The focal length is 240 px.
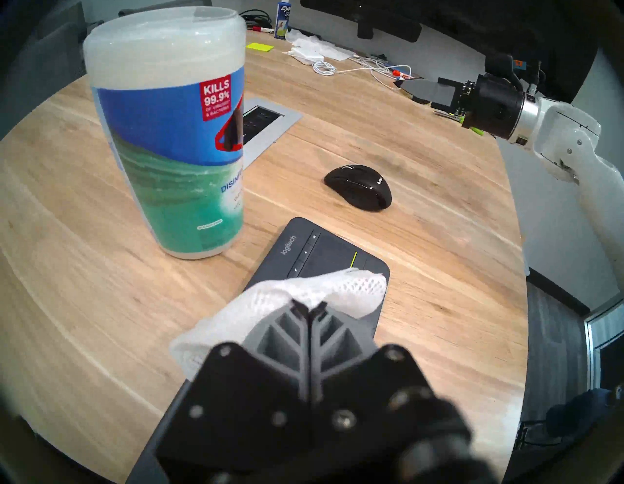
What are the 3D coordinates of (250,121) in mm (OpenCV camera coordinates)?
(-113, -224, 431)

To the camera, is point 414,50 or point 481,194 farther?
point 414,50

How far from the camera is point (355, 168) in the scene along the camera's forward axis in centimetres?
35.2

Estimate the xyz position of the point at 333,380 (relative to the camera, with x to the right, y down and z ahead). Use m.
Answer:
(0.007, 0.040, 0.066)

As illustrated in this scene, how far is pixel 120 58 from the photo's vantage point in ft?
0.304

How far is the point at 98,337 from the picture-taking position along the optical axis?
0.188m

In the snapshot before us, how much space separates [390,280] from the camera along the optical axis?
29.4 centimetres

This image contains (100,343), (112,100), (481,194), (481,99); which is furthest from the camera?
(481,194)

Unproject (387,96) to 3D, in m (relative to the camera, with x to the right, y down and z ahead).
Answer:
(0.229, -0.426, 0.662)

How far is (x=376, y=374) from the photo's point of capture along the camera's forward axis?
2.60 inches

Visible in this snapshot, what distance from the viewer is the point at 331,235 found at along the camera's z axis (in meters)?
0.294

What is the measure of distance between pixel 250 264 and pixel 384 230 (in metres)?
0.195

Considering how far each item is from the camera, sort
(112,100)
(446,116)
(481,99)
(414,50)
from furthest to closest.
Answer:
(414,50) → (446,116) → (481,99) → (112,100)

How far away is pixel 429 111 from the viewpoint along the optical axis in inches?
26.50

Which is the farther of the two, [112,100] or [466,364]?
[466,364]

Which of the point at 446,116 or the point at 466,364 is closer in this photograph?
the point at 466,364

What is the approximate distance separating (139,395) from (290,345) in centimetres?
19.0

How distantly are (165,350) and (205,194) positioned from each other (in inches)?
5.78

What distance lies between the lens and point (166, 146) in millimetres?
139

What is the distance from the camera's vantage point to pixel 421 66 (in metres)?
0.888

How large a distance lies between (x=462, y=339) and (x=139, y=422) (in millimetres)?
349

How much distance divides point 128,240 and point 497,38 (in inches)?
45.64

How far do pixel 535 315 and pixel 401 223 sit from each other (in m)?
1.703
